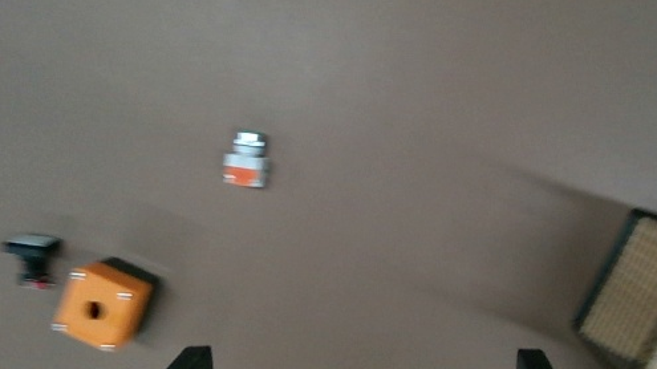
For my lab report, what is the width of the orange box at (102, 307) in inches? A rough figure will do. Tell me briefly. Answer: The width across the orange box at (102, 307) works out to 3 inches.
